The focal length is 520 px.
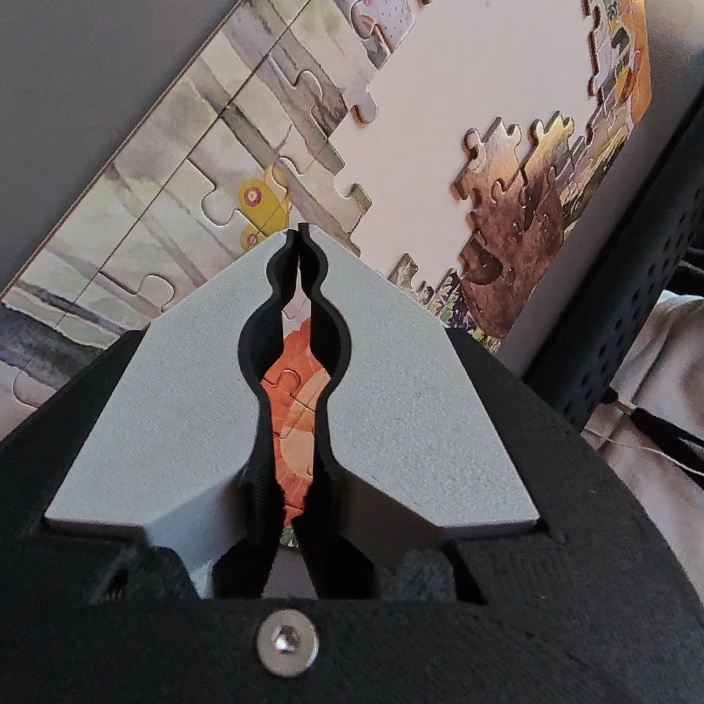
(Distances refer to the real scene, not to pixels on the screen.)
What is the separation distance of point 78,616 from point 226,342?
4.7 cm

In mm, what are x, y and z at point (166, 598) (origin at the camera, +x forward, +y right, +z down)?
(56, -20, 25)

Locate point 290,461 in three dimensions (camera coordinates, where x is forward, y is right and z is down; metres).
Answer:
(0.197, -0.024, 0.038)

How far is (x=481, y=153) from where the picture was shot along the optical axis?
203 millimetres

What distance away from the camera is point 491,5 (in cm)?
17.5

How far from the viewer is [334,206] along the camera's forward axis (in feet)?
0.525

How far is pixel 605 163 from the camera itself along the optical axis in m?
0.292

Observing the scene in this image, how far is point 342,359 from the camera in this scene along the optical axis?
0.096 meters

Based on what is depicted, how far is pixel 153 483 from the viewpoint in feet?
0.230

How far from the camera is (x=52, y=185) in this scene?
10.1 centimetres

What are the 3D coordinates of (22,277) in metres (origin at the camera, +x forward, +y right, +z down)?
(0.103, -0.070, -0.016)

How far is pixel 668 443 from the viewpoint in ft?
1.362

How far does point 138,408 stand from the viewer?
7.9cm
